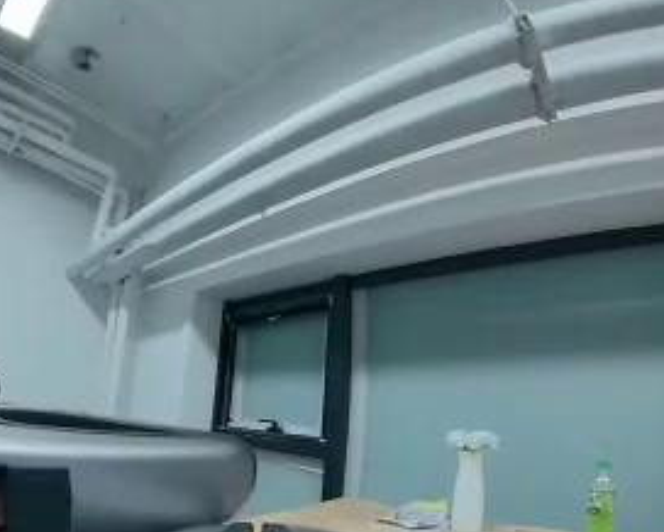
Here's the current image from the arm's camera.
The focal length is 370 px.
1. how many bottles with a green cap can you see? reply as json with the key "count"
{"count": 1}
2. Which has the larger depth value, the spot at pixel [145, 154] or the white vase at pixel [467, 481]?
The spot at pixel [145, 154]
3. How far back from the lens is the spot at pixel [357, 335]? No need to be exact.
192 centimetres
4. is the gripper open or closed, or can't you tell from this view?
can't tell, no fingers visible
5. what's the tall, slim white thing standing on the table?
a vase with white flowers
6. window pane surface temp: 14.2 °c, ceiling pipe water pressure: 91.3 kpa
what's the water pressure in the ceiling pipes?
91.3 kpa
